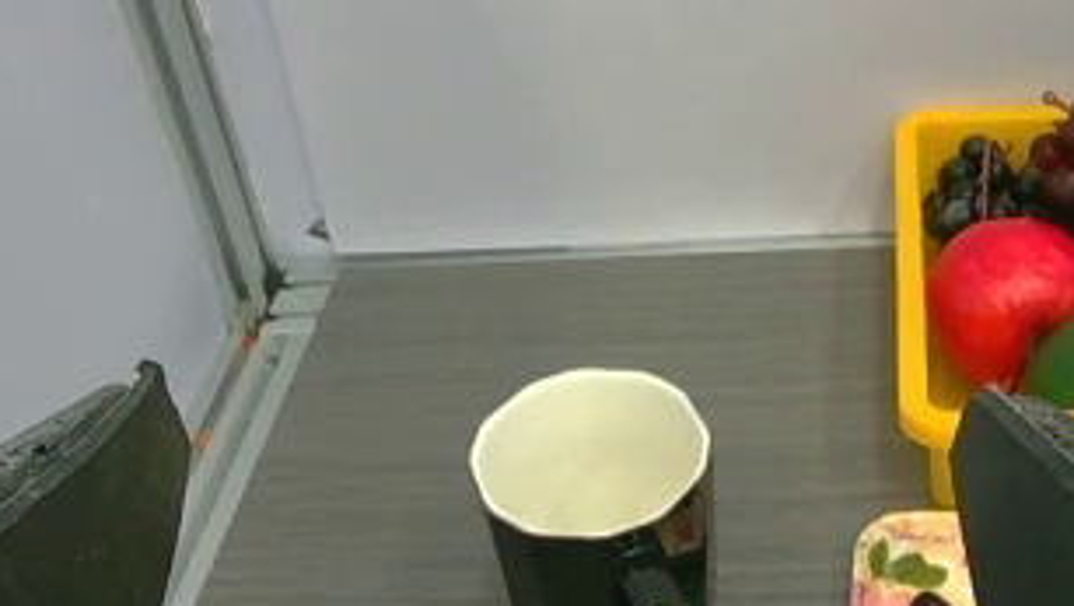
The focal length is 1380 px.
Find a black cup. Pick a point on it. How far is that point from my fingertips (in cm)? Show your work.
Where the fingertips would meet: at (577, 428), depth ≈ 14.9 cm
Black cup: at (592, 464), depth ≈ 52.2 cm
Forward = object depth - fingertip depth = 52.2 - 14.9 = 37.3 cm
Right of the fingertips ≈ -0.3 cm
Down from the fingertips ≈ 5.9 cm
Total distance = √(forward² + right² + down²) = √(37.3² + (-0.3)² + 5.9²) = 37.8 cm
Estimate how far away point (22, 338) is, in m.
0.603
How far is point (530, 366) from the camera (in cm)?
69.2
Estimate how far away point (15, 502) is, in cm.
10.5
